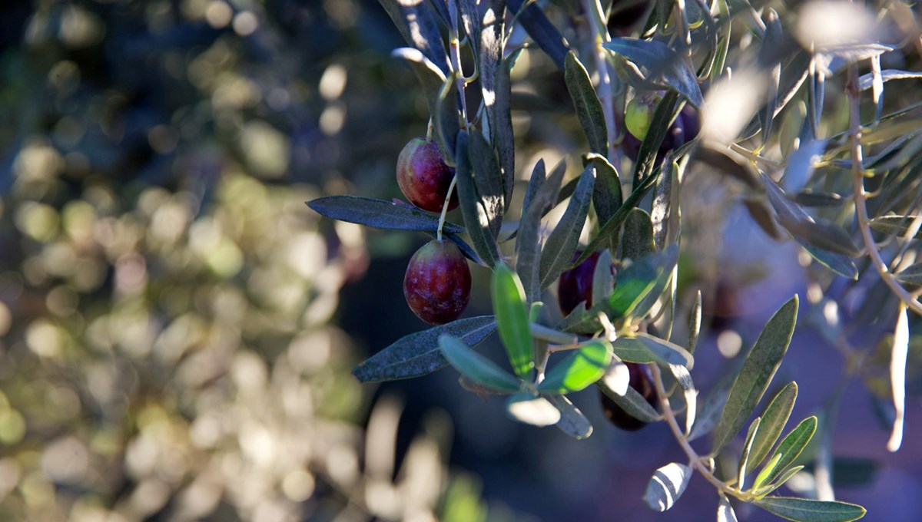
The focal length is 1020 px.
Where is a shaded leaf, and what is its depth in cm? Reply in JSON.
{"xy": [756, 373], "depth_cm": 26.0}
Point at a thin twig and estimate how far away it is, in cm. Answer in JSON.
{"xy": [683, 439], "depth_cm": 27.0}
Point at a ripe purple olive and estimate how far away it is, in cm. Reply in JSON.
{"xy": [437, 282], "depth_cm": 26.3}
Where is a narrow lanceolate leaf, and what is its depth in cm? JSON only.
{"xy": [504, 132], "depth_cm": 24.9}
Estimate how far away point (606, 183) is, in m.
0.248
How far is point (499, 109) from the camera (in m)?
0.245
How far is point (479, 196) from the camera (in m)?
0.241
